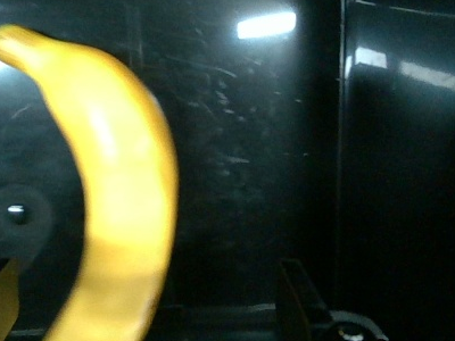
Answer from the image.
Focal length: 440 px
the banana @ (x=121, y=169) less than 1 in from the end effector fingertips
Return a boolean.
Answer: false
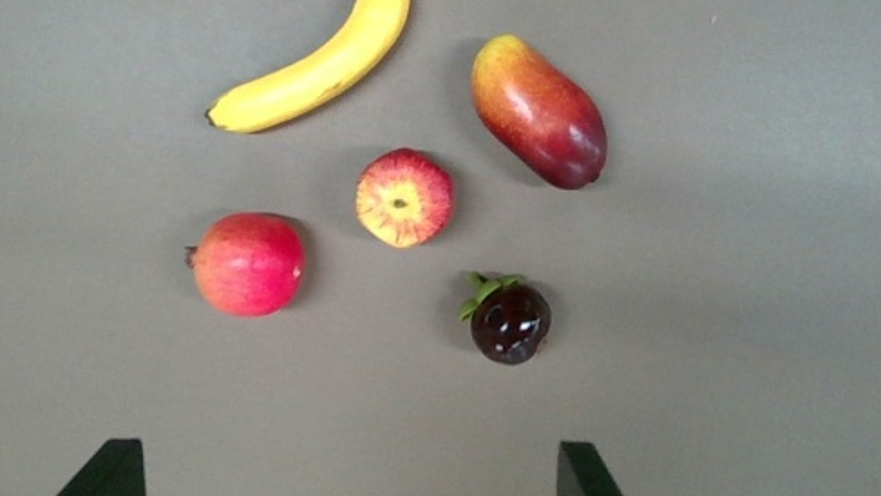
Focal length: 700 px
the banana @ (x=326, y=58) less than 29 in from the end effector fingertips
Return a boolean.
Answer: true
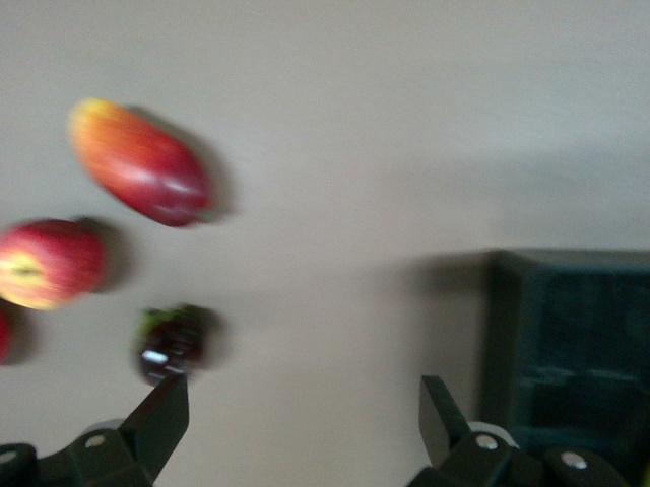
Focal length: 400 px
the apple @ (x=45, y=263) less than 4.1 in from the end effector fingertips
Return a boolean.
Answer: false
